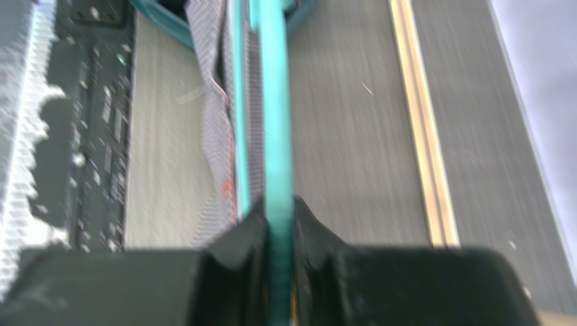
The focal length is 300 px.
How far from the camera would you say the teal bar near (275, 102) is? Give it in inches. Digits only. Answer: 4.2
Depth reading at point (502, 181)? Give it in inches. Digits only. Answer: 20.5
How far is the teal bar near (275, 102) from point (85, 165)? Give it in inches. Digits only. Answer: 14.6
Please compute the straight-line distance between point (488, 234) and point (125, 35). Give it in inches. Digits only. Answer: 25.9
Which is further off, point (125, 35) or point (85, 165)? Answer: point (125, 35)
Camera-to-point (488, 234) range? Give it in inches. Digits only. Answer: 19.1
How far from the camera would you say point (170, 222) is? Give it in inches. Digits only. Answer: 15.0
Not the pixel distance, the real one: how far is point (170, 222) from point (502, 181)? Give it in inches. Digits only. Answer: 21.9
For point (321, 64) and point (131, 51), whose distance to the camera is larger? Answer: point (321, 64)
